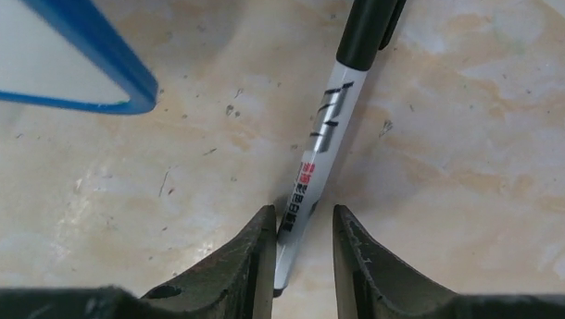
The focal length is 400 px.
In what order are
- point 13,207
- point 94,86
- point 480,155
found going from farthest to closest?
point 13,207, point 480,155, point 94,86

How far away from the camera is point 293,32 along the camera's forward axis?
11.9cm

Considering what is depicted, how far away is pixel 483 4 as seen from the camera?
0.111 metres

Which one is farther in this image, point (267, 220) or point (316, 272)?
point (316, 272)

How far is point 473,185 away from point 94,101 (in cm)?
12.5

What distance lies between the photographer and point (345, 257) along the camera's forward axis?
4.03 inches

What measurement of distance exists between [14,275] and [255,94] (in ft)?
0.447

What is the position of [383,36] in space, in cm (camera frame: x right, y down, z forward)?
(3.0, -3.7, 11.6)

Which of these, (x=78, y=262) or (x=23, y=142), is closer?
(x=23, y=142)

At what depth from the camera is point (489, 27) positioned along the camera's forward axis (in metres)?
0.114

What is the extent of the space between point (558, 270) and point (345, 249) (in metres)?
0.119

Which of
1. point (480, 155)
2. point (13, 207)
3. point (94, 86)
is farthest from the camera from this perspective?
point (13, 207)

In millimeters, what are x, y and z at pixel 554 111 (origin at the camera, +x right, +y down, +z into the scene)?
(91, -16, 125)

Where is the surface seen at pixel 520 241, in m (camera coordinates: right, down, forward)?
(0.096, 0.033, 0.154)

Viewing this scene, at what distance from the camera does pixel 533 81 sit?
4.76 inches

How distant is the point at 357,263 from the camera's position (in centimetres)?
8.7

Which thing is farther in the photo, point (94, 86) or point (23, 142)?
point (23, 142)

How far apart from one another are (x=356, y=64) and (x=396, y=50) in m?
0.016

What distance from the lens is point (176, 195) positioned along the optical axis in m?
0.153

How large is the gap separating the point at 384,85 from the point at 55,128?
0.366ft

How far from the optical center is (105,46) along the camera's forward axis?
0.067 meters

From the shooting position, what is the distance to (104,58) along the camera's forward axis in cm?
7.0

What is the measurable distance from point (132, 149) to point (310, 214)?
6.7cm
